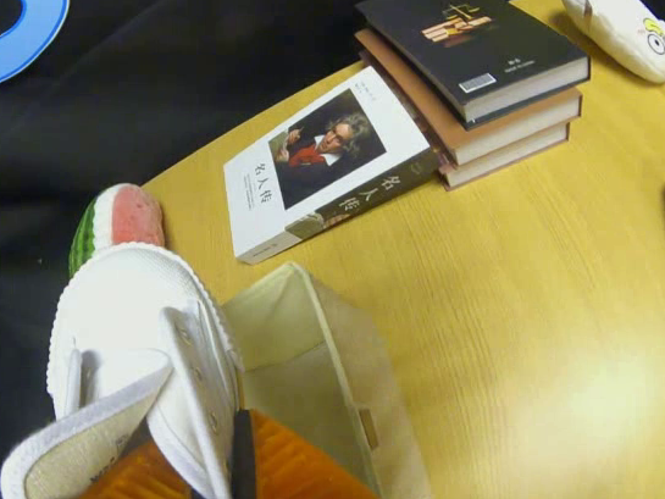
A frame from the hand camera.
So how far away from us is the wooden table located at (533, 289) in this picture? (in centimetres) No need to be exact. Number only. 36
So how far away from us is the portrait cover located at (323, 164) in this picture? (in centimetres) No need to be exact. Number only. 45
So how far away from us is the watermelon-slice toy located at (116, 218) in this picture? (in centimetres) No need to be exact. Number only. 50
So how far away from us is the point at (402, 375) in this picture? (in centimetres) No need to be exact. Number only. 38
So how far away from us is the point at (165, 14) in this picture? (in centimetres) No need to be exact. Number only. 50
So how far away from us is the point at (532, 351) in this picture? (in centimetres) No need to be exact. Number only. 34
